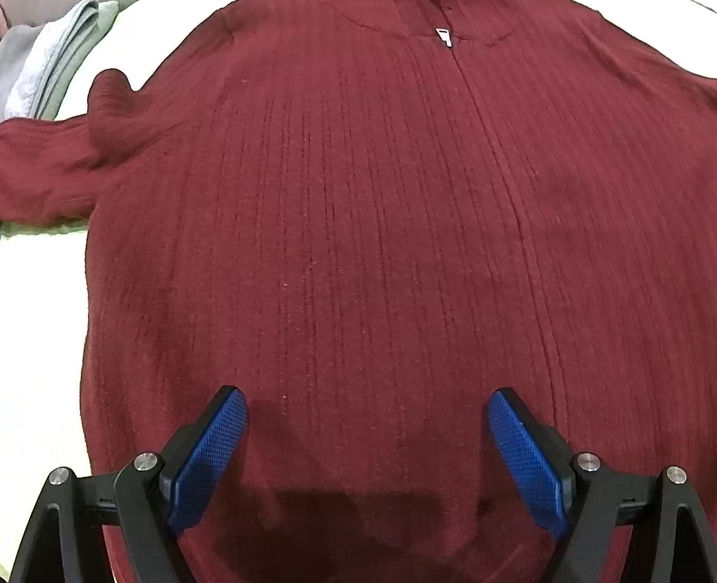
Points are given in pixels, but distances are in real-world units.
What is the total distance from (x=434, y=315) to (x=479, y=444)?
5.1 centimetres

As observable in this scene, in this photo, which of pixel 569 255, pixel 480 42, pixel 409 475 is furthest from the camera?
pixel 480 42

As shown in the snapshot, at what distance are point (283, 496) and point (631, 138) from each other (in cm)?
27.1

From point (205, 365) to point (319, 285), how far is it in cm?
5.7

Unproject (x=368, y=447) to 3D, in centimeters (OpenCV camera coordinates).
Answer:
(0.3, 5.5, 11.3)

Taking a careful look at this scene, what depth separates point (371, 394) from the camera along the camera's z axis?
0.120 metres

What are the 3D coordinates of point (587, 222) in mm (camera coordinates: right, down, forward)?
(106, -32, 132)

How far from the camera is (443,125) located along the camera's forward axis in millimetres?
155

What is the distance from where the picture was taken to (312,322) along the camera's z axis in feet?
0.430

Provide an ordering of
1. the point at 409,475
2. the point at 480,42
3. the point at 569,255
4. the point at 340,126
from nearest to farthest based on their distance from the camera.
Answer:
the point at 409,475 → the point at 569,255 → the point at 340,126 → the point at 480,42

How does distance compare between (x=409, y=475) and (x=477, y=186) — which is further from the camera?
(x=477, y=186)

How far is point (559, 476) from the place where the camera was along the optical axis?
61 millimetres

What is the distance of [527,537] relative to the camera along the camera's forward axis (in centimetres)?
9.4

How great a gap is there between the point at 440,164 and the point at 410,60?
0.295 ft

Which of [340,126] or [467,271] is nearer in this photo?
[467,271]

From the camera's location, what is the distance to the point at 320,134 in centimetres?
16.3

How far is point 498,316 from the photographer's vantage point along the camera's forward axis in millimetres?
124

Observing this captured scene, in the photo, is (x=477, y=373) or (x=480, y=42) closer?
(x=477, y=373)

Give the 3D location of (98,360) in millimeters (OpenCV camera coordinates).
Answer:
(-125, 33, 128)

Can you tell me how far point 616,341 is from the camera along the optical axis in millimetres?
115

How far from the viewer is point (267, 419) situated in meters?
0.120

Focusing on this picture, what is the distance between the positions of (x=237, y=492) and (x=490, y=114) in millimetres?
214

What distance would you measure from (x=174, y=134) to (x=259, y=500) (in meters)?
0.207
